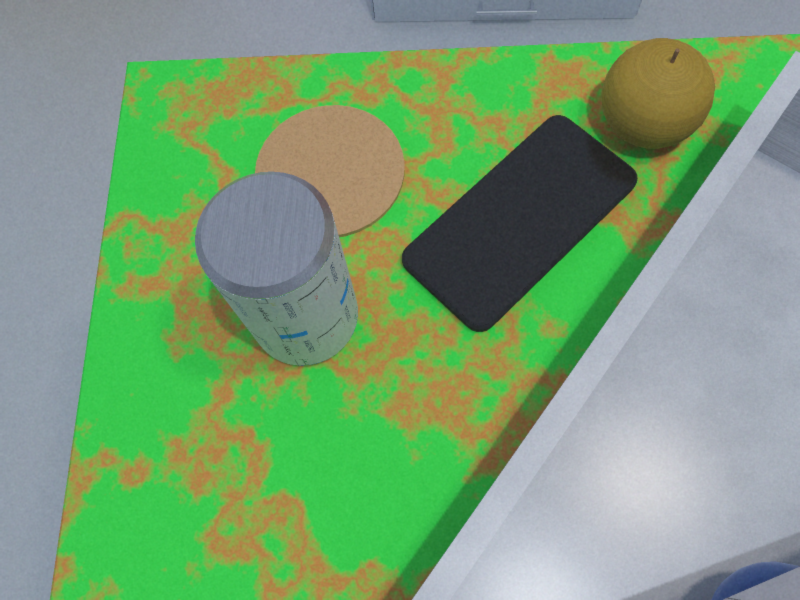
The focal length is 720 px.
[INFO] estimated width of the can: 0.064 m
[INFO] the phone aperture needed: 0.074 m
[INFO] the can distance from viewpoint: 0.327 m
[INFO] depth to the coaster: 0.482 m
